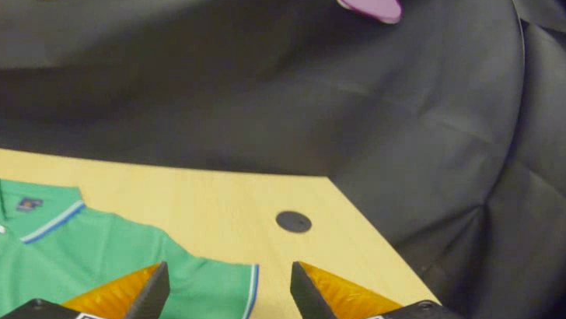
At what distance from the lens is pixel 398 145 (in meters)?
0.47

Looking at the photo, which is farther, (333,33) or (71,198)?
(333,33)

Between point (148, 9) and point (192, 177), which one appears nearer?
point (148, 9)

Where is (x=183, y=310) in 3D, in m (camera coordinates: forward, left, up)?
(0.171, 0.080, -0.154)

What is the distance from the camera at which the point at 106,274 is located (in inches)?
6.53

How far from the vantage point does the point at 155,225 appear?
0.870 feet

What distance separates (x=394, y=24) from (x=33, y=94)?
676 mm

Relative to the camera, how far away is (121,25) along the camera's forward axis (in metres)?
0.26

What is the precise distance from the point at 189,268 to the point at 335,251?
18.8 centimetres

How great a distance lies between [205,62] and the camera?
34.0 cm

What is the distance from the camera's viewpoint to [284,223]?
0.34 m

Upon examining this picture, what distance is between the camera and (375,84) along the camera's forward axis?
412 millimetres

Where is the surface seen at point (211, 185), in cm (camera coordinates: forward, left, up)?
(38.5, 11.3, -4.8)

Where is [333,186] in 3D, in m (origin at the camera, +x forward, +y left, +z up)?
(0.484, -0.101, -0.059)

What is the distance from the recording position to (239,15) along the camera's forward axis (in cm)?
30.9

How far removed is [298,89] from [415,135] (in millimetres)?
269

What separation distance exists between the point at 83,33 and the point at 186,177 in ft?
1.09

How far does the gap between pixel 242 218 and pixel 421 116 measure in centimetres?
40.6

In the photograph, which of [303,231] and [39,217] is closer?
[39,217]

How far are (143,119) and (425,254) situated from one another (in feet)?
2.28

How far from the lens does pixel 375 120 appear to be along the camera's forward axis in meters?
0.45
